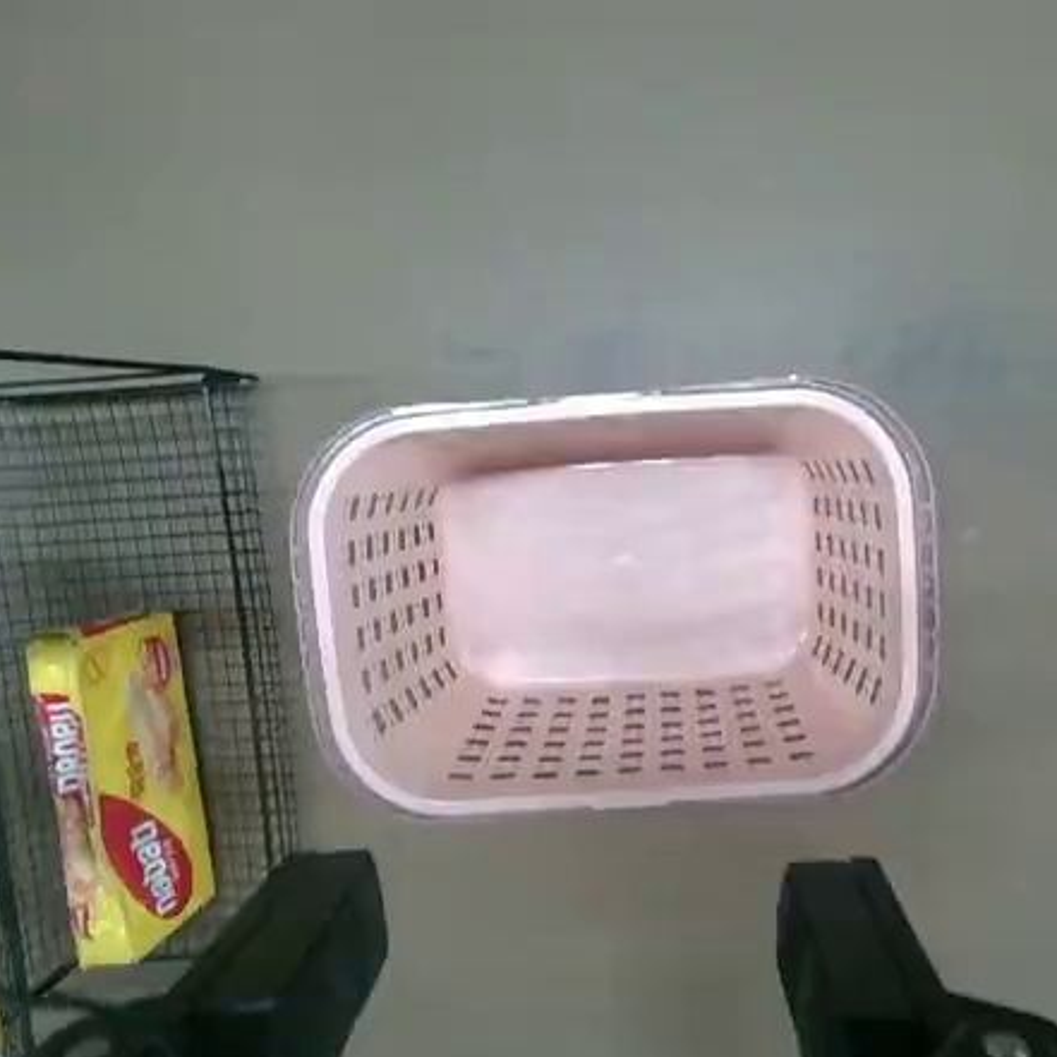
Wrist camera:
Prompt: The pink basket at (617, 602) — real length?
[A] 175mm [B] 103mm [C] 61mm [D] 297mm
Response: [D]

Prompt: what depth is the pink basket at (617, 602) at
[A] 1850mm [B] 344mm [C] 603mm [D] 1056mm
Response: [C]

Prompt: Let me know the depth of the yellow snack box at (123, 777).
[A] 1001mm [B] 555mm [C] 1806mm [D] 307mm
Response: [B]

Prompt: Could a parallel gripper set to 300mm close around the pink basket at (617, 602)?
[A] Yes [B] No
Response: [A]

